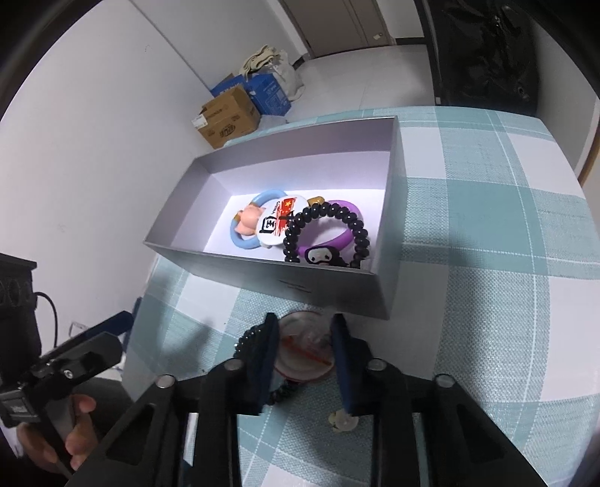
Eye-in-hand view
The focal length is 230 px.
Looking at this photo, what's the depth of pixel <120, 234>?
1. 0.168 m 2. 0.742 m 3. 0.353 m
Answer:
2
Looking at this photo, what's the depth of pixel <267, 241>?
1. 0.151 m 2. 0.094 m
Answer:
1
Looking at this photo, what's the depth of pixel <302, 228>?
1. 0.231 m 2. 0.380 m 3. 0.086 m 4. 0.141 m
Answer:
4
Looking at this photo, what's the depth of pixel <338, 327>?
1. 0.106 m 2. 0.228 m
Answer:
1
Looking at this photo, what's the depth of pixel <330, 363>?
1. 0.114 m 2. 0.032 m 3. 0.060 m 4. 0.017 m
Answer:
1
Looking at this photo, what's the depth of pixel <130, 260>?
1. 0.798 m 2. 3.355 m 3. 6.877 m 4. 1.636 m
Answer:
1
